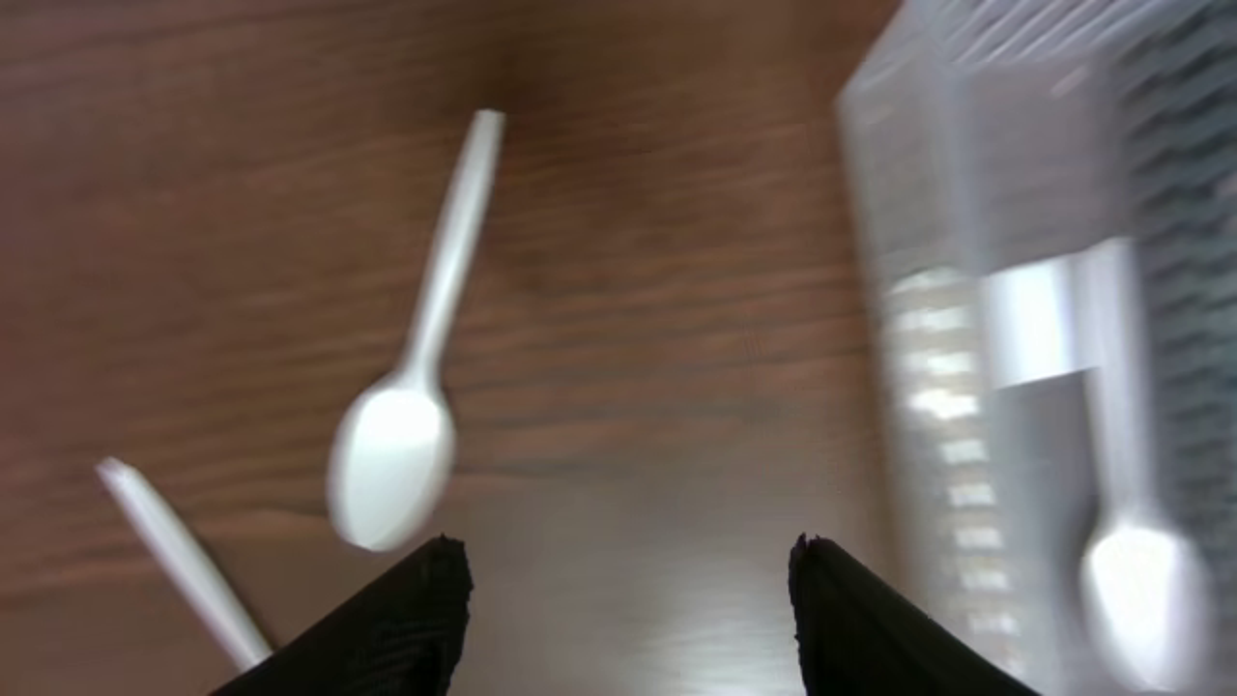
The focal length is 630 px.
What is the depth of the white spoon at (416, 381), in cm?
23.4
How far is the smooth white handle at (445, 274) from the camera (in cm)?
23.9
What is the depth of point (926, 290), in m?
0.244
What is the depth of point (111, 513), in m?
0.239
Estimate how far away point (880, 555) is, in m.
0.249
